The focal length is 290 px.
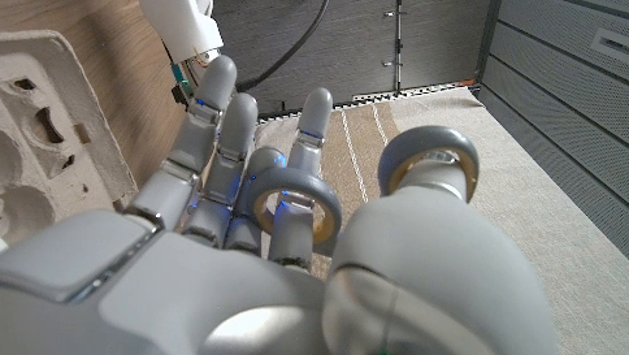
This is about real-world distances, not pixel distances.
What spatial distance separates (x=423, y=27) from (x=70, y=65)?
2.158 metres

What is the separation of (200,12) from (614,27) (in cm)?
172.0

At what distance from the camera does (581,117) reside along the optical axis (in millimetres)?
1495

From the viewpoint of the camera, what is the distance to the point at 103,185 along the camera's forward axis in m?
0.335

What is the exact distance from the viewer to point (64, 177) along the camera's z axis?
0.278 metres

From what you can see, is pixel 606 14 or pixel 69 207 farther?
pixel 606 14

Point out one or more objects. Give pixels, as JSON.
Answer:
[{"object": "scissor handles", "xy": [432, 139]}]

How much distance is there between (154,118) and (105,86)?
116 mm

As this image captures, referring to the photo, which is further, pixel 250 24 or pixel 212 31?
pixel 250 24

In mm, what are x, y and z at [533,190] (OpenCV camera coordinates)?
(510, 29, 728)

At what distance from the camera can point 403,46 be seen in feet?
6.831

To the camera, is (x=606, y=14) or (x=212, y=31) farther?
(x=606, y=14)

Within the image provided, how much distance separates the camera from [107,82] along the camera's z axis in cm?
37.5

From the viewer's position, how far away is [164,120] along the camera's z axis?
0.519m

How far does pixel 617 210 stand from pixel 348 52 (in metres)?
1.585

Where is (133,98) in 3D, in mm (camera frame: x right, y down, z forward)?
(-287, -116, 432)

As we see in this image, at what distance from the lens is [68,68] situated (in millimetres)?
286

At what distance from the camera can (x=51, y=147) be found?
0.855ft
